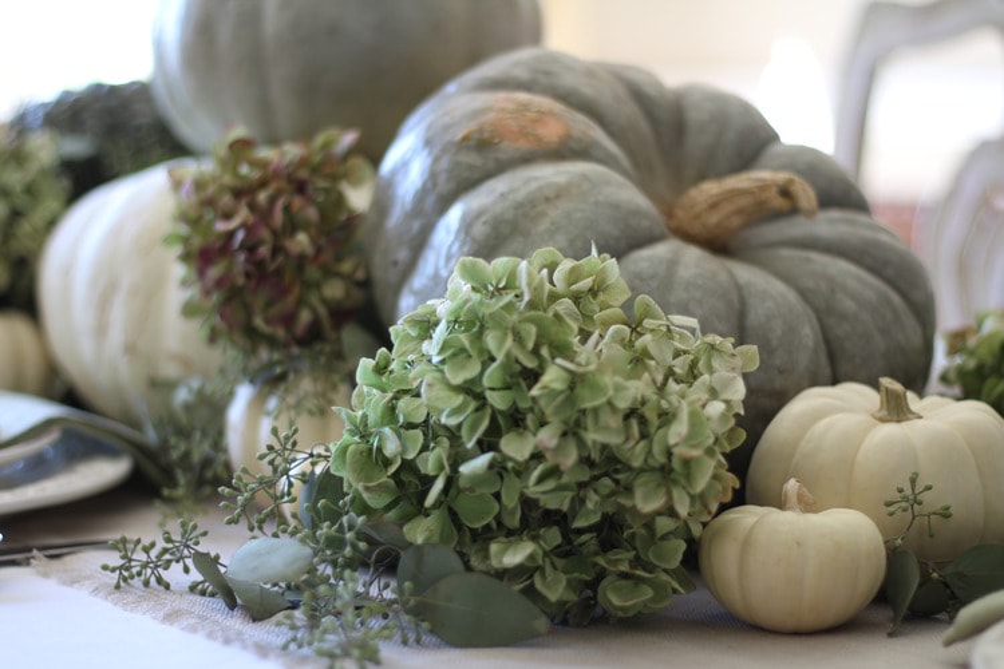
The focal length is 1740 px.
<question>Estimate how far from the lens the green heirloom pumpkin at column 625, row 205 is. (in cm)</question>
<answer>87.3</answer>
<question>What depth would a depth sensor at the camera report for the eucalyptus sprig at column 331, row 573 in cm?</question>
<answer>76.4</answer>
<question>In the actual world, the eucalyptus sprig at column 331, row 573 is how far from the cream mini pumpkin at column 793, row 563 in cm?</question>
<answer>20.1</answer>
<question>What's the range from the camera to the burgundy dried hydrangea in cm?</question>
<answer>96.1</answer>
<question>Estimate, in the real 3D scene, the distance from point column 366, row 472 to the burgundy dried hydrangea at column 273, row 241. (in cm)</question>
<answer>26.9</answer>
<question>Judging from the image, how far is the white pumpkin at column 121, row 297 from the green heirloom pumpkin at column 625, row 205 in cm?</question>
<answer>40.0</answer>
<question>Compute the depth of the cream mini pumpkin at column 793, row 563 in camera coordinates. (in cm)</question>
<answer>71.6</answer>
<question>From the camera, how far is the white pumpkin at column 121, row 297 in cm?</question>
<answer>112.4</answer>
